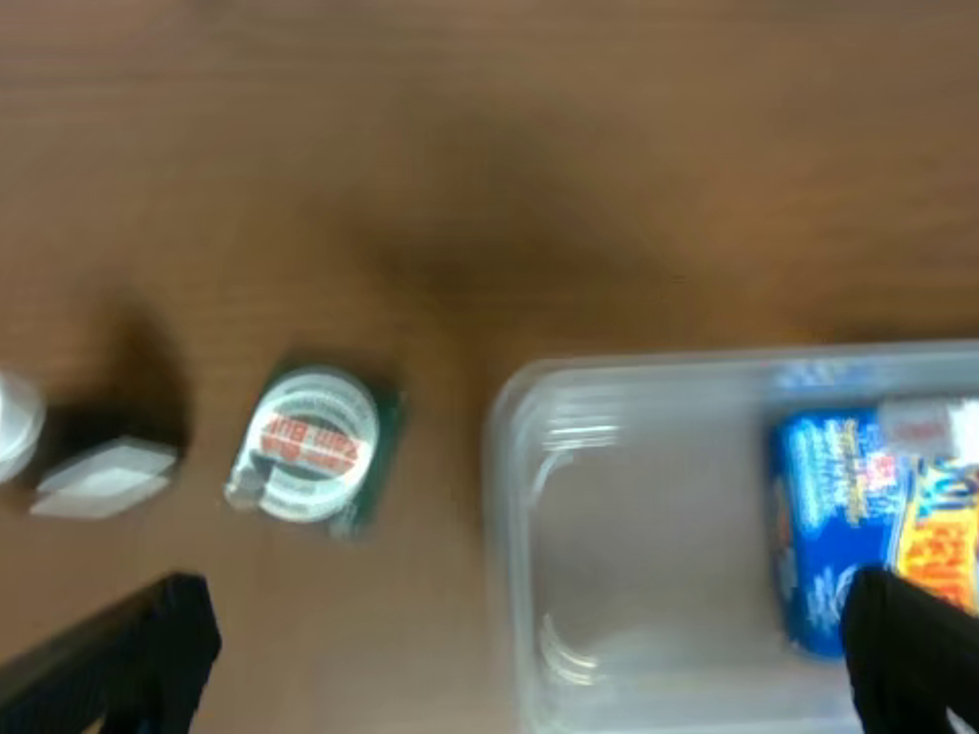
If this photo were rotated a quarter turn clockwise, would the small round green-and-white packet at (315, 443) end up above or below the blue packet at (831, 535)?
above

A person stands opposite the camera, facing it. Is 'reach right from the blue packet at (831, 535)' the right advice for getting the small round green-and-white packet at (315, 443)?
yes

